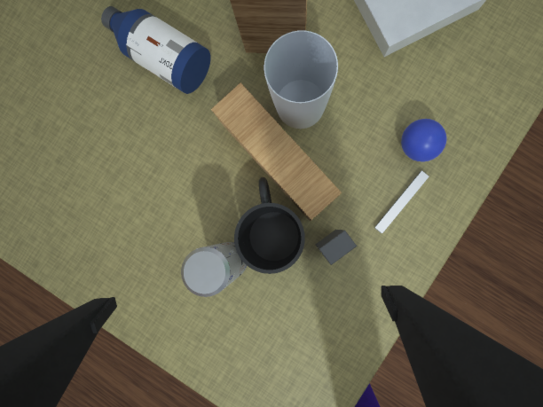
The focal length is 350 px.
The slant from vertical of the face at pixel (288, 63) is 3 deg.
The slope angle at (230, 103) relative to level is 0 deg.
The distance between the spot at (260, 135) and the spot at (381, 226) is 0.207 meters.
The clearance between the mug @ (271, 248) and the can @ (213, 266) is 0.004 meters.
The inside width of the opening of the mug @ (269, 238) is 0.076 meters.
